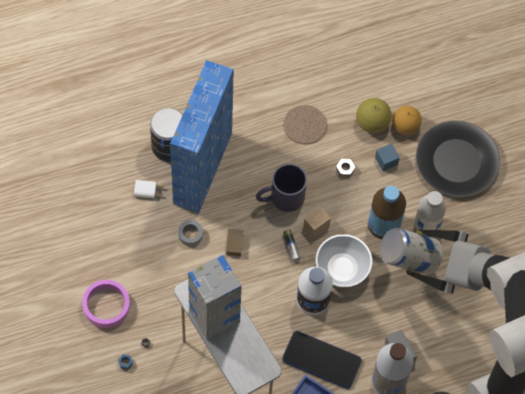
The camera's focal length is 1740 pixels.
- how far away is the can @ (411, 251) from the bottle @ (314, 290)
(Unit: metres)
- Roughly 0.20 m
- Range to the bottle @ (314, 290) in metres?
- Roughly 3.39 m
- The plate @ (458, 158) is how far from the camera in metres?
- Roughly 3.63 m
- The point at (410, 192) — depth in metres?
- Roughly 3.60 m
